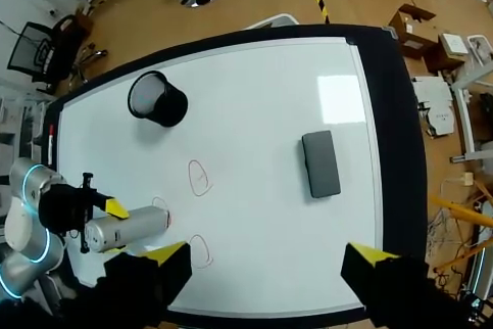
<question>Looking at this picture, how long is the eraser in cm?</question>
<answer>10.9cm</answer>
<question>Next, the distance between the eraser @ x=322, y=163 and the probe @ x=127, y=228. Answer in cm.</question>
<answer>33.1cm</answer>
